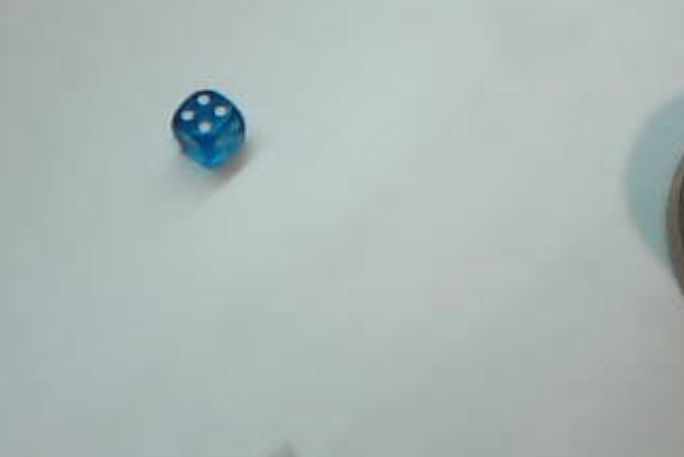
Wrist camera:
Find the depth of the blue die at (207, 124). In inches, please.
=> 7.9in
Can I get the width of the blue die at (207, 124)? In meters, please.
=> 0.015m
